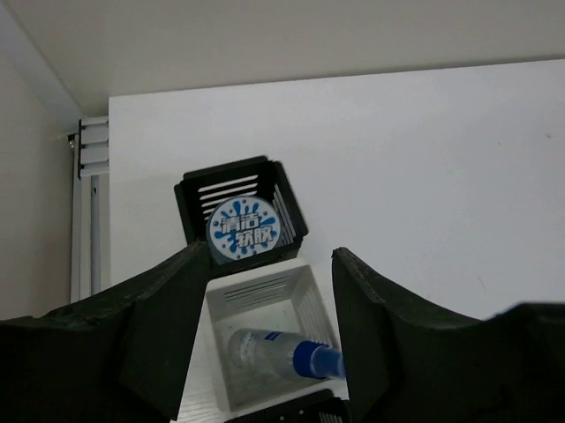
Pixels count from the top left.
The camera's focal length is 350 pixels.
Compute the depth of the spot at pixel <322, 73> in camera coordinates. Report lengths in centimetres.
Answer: Its depth is about 47.9 centimetres.
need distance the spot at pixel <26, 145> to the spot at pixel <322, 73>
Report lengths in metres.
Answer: Looks like 0.361 metres.
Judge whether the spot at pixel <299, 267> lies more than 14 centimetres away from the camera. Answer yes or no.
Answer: Yes.
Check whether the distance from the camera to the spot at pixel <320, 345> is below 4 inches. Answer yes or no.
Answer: No.
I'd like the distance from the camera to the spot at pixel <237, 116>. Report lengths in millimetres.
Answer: The depth is 436 millimetres.
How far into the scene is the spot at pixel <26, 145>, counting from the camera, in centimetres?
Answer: Looks like 33.3 centimetres.
